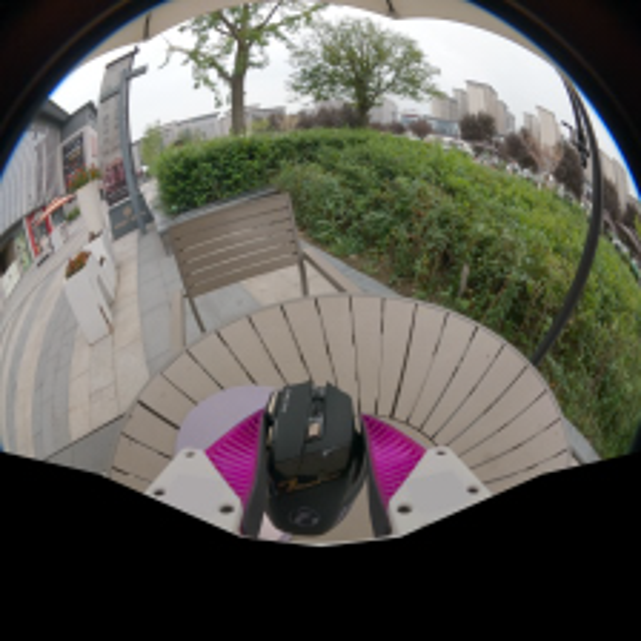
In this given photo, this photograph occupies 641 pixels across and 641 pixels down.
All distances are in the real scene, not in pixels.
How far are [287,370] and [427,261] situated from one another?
1.544 metres

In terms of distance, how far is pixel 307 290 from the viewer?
1.035 m

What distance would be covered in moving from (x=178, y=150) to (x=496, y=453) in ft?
11.506

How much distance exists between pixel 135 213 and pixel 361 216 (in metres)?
3.808

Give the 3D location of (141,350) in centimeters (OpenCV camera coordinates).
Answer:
(-127.0, 21.9, 142.9)

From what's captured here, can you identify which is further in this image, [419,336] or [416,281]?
[416,281]

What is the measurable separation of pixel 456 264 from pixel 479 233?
0.291 m

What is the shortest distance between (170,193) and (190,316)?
186.1 centimetres

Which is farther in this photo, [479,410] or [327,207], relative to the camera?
[327,207]

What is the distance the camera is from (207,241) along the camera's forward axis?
2.695 ft

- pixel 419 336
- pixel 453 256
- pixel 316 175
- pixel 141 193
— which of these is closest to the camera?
pixel 419 336

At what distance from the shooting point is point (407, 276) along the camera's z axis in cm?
179.6

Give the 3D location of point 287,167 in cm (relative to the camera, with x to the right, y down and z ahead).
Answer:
(-37.4, -170.9, 242.5)

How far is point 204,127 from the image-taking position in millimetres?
3093

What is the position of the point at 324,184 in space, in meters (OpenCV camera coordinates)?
(0.036, -1.261, 2.103)

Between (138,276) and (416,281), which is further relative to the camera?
(138,276)

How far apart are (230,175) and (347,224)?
1.749m

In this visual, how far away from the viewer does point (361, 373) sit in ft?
1.291

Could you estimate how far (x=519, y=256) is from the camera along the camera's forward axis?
1.046m

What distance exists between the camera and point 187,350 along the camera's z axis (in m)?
0.437

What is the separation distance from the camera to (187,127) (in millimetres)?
2919

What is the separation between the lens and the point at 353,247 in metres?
2.131

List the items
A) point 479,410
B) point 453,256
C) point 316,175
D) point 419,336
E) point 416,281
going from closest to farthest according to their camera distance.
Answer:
point 479,410 < point 419,336 < point 453,256 < point 416,281 < point 316,175
